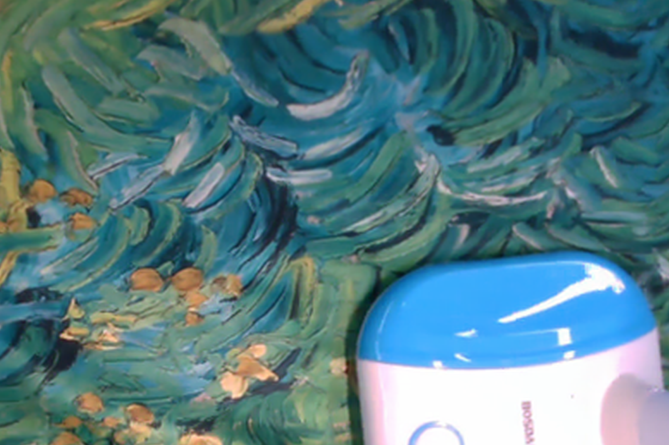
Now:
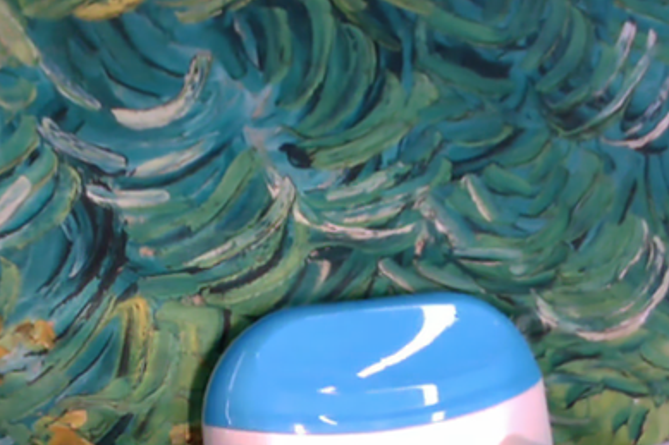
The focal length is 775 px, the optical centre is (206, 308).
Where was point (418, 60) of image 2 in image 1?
[552, 46]
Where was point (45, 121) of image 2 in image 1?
[235, 118]
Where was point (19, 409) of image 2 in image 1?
[216, 342]
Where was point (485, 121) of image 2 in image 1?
[614, 97]
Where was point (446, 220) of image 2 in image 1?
[575, 188]
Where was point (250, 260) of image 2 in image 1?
[398, 225]
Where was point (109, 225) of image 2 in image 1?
[284, 199]
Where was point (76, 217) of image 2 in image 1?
[258, 193]
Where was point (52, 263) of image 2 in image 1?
[240, 230]
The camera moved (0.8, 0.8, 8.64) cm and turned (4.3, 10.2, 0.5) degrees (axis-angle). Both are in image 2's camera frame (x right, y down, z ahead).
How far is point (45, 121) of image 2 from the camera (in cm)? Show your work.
In image 1: (235, 118)
Lens distortion: small
Corrected for the turn = (235, 118) rotated by (-4.3, -10.2, -0.5) degrees = (95, 178)
Shift in y = 178 - 121 = 57 px
Pixels from centre = 178 - 308 = -130 px
Depth = (focal length * move down - pixels from centre * move ahead) / shift = (775 * 0.8 - (-130) * 8.64) / 57 = (620 - (-1123.2)) / 57 = 1743.2 / 57 = 30.6 cm
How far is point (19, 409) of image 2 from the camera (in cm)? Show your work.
In image 1: (216, 342)
Lens distortion: small
Corrected for the turn = (216, 342) rotated by (-4.3, -10.2, -0.5) degrees = (77, 402)
Shift in x = 77 - 19 = 58 px
Pixels from centre = 77 - 206 = -129 px
Depth = (focal length * move right - pixels from centre * move ahead) / shift = (775 * 0.8 - (-129) * 8.64) / 58 = (620 - (-1114.56)) / 58 = 1734.56 / 58 = 29.9 cm
